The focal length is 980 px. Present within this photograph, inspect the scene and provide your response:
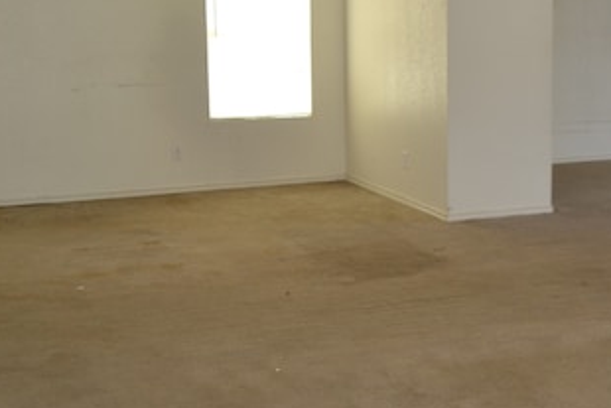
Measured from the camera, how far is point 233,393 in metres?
3.82

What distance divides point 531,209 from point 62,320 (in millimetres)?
3479

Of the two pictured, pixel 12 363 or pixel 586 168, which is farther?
pixel 586 168

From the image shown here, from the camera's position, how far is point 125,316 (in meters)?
4.82

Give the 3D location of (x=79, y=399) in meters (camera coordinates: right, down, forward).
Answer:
(-0.84, 0.73, 3.82)

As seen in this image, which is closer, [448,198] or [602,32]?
[448,198]

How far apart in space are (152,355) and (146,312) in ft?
2.04

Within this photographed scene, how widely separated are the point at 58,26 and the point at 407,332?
4366mm

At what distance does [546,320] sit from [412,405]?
1177mm

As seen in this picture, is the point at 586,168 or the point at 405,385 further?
the point at 586,168

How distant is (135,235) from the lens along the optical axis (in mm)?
6555

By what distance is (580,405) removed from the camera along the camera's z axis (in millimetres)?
3570

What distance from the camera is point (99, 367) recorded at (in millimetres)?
4145

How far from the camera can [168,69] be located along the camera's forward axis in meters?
7.86

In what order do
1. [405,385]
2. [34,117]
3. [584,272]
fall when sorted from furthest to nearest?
[34,117], [584,272], [405,385]

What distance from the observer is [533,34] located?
21.9 ft

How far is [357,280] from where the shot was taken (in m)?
5.31

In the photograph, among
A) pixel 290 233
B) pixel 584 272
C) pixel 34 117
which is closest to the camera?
pixel 584 272

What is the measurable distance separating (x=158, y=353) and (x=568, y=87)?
585cm

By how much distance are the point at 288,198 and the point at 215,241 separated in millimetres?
1483

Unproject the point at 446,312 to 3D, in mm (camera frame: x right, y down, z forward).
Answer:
(680, 522, 4717)

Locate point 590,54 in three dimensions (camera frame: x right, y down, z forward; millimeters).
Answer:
(2673, -1403, 8962)

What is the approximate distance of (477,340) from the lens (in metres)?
4.31
